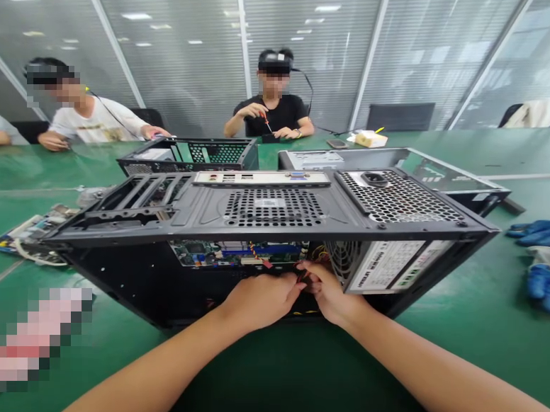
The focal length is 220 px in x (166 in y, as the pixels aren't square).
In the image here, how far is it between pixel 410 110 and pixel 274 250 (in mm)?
2018

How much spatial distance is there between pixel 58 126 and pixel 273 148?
1.497 m

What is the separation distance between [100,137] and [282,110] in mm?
1265

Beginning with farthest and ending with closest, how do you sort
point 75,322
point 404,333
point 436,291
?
point 436,291, point 75,322, point 404,333

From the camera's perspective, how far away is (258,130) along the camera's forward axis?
5.191 feet

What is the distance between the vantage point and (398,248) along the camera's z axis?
0.638ft

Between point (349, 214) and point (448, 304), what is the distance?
0.362 metres

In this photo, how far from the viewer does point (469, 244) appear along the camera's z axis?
18.6cm

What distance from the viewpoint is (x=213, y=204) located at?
20.9 centimetres

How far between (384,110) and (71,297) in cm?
210.0

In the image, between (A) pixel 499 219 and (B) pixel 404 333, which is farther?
(A) pixel 499 219

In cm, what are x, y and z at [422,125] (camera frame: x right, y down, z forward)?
(112.1, -78.9, 187.2)

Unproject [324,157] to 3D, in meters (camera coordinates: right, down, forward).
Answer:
(0.141, -0.179, 0.681)

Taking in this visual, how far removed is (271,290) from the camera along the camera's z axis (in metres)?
0.277

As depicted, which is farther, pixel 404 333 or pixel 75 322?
pixel 75 322

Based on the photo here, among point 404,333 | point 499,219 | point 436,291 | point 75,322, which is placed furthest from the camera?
point 499,219

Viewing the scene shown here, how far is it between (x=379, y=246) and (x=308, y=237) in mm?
69

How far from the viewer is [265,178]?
0.276m

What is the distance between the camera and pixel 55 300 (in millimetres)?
313

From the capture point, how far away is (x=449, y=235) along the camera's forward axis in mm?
177

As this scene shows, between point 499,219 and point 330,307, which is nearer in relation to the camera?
point 330,307

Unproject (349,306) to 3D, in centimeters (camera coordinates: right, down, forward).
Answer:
(9.6, 17.2, 27.0)

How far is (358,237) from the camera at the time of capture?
175 mm
